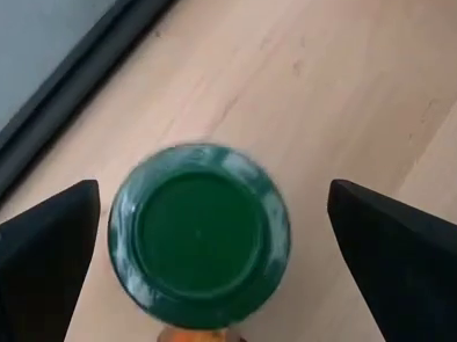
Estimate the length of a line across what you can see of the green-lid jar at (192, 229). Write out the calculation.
Actual size ≈ 4.4 cm
Edges: (132, 169), (264, 301)
Apparent size = √((264 - 132)² + (301 - 169)²) = 187 px
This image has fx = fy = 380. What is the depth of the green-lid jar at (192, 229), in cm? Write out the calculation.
Distance = focal length × actual size / apparent size = 380 × 4.4 / 187 = 8.9 cm
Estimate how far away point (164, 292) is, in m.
0.09
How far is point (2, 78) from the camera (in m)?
1.12
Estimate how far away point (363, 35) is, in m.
0.21
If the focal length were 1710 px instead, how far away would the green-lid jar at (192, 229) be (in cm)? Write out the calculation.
Distance = focal length × actual size / apparent size = 1710 × 4.4 / 187 = 40.2 cm
